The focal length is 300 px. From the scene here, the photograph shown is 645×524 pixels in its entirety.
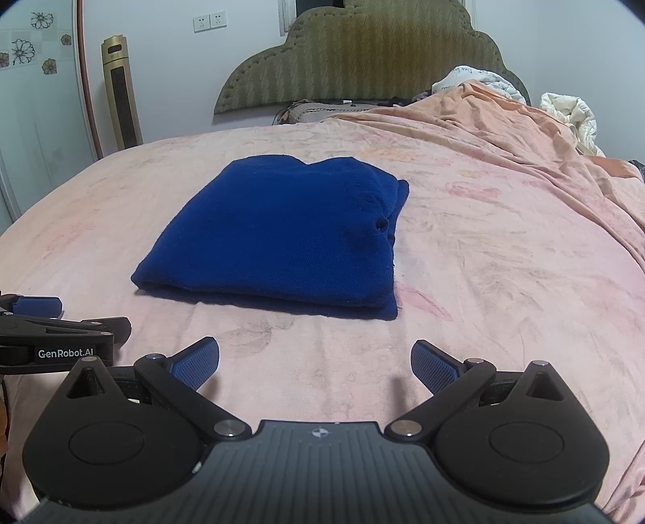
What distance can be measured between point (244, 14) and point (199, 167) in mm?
1252

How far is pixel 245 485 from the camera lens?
41 millimetres

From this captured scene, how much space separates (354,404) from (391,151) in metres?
0.446

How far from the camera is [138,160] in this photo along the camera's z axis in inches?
23.38

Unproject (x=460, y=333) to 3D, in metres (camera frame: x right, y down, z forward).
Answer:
(0.096, 0.046, 0.181)

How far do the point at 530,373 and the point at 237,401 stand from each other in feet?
0.492

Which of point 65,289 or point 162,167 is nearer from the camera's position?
point 65,289

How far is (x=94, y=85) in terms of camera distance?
106.0cm

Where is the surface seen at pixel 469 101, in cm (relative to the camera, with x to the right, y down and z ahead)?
(40.9, -44.1, 63.8)

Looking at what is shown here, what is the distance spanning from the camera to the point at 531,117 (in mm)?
543

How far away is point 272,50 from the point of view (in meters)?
1.193

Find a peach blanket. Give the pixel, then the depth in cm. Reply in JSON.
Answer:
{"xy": [524, 133], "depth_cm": 52.6}

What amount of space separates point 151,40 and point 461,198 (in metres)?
1.645

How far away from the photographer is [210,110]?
1339mm

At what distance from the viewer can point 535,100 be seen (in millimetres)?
1529

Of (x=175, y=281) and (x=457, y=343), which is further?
(x=175, y=281)

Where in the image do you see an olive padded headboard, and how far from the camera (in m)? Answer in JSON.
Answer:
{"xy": [363, 61], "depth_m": 1.295}

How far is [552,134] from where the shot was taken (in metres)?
0.481
